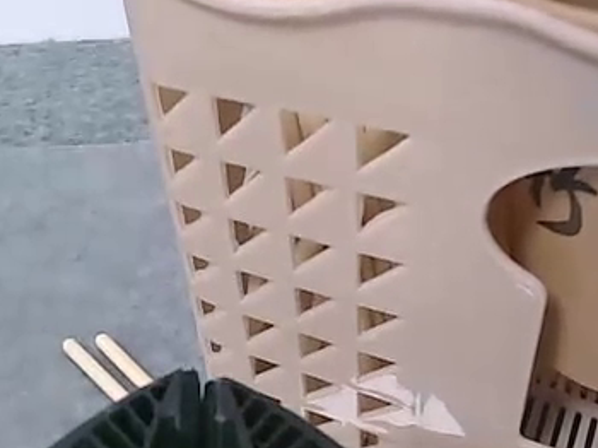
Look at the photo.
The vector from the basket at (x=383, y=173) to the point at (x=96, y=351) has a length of 7 in.
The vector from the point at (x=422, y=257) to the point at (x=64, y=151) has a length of 11 in.
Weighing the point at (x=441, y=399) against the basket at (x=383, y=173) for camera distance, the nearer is the basket at (x=383, y=173).
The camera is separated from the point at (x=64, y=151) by 15 in.
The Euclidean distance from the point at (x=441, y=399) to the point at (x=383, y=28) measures 4 in.
